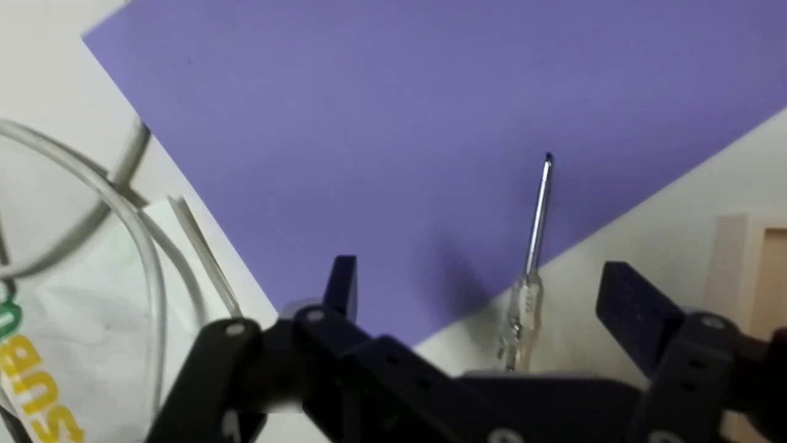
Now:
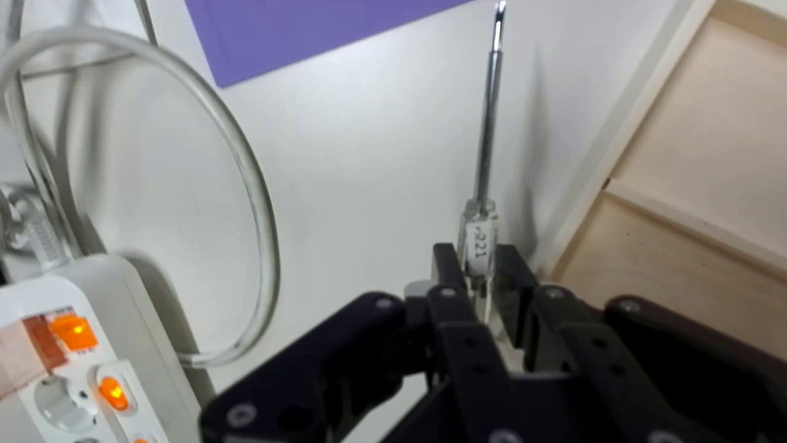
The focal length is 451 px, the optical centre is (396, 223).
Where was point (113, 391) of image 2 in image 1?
out of view
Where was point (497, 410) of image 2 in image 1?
on the gripper
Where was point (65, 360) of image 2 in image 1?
out of view
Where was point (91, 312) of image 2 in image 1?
out of view
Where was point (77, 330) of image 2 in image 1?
out of view
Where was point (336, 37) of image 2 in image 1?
[434, 326]
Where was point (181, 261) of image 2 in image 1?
out of view
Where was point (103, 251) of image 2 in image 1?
out of view
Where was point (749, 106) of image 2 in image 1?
out of view
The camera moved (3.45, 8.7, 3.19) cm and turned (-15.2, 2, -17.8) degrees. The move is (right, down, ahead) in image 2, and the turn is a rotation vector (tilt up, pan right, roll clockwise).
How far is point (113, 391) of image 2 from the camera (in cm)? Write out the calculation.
In image 1: out of view, so can't triangulate
Depth ≈ 26.1 cm
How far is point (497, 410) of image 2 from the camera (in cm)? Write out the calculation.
In image 1: it moves with the camera, so can't triangulate
Depth ≈ 7.5 cm
